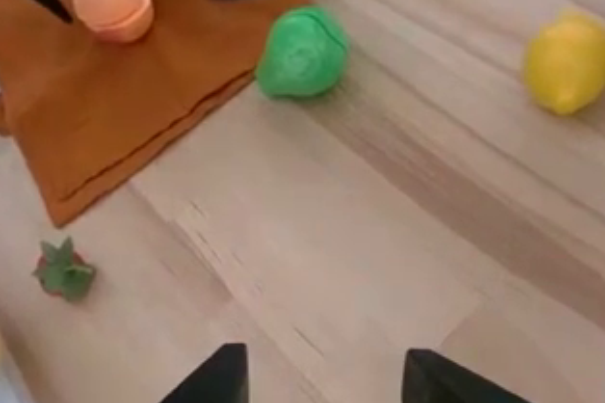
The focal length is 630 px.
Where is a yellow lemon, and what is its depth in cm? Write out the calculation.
Pixel: (573, 51)
Edges: (539, 33), (598, 93)
Apparent size = √((598 − 539)² + (93 − 33)²) = 84 px
Actual size ≈ 4.2 cm
Distance from the camera = focal length × actual size ÷ apparent size = 630 × 4.2 ÷ 84 = 31.5 cm
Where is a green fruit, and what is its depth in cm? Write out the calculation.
Pixel: (303, 60)
Edges: (290, 95), (321, 10)
Apparent size = √((321 − 290)² + (95 − 10)²) = 90 px
Actual size ≈ 5.1 cm
Distance from the camera = focal length × actual size ÷ apparent size = 630 × 5.1 ÷ 90 = 35.7 cm
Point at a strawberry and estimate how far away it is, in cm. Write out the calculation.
Pixel: (62, 272)
Edges: (38, 262), (94, 276)
Apparent size = √((94 − 38)² + (276 − 262)²) = 58 px
Actual size ≈ 3.6 cm
Distance from the camera = focal length × actual size ÷ apparent size = 630 × 3.6 ÷ 58 = 39.1 cm
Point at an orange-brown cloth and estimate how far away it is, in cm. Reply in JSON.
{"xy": [97, 105], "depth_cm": 46.1}
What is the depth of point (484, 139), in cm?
34.9
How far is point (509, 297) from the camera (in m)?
0.32
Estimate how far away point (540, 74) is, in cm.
31.6
